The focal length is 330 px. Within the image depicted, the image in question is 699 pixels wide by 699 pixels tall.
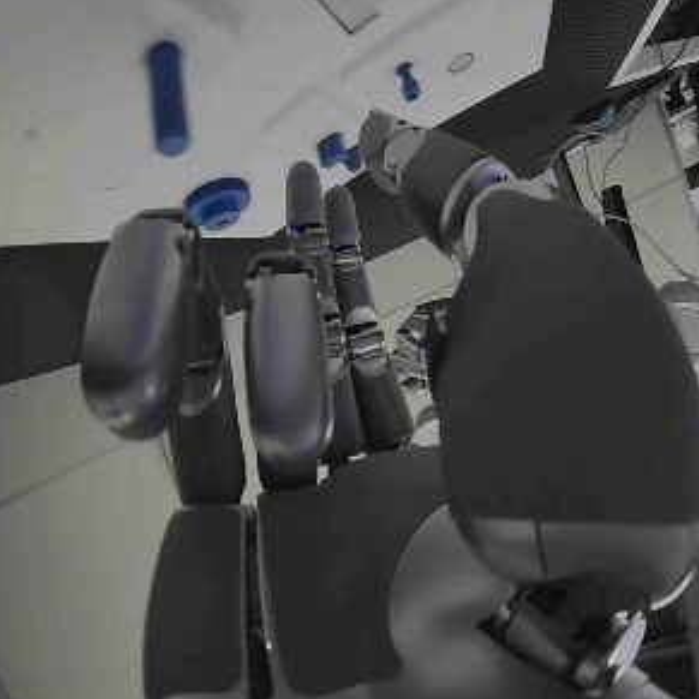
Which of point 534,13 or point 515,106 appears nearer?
point 534,13

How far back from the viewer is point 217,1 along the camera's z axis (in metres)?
0.101

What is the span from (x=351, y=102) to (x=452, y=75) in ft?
0.284

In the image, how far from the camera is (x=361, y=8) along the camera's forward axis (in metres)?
0.114

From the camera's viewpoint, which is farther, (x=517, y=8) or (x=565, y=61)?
(x=565, y=61)

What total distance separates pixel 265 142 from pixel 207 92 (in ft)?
0.243

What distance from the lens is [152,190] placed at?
0.701 ft

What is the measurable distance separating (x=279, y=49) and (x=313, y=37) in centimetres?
1.9

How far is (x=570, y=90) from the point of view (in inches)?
12.44

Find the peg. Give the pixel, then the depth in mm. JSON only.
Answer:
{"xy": [164, 97], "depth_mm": 102}

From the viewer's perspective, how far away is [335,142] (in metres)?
0.238

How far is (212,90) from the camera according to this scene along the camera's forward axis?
150 millimetres

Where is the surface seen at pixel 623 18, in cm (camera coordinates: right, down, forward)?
(26.5, -25.8, 16.5)

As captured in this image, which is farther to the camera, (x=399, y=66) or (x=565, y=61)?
(x=565, y=61)

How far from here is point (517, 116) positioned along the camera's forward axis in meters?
0.363

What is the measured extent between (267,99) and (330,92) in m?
0.043

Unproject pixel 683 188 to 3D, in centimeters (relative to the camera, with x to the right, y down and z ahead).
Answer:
(138.6, -47.5, 78.6)

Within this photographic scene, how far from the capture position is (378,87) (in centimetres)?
19.7
